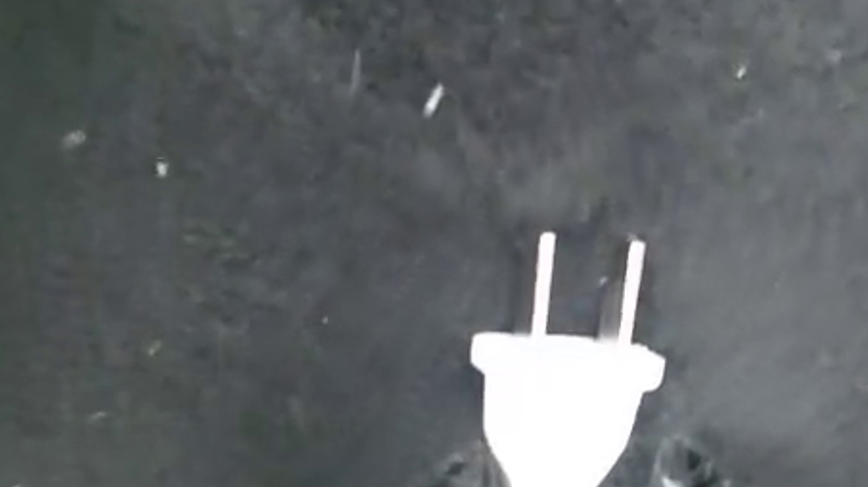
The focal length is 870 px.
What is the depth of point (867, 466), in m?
0.131
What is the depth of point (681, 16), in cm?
10.5
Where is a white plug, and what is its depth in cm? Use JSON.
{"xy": [562, 394], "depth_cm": 11.1}
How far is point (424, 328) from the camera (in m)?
0.122
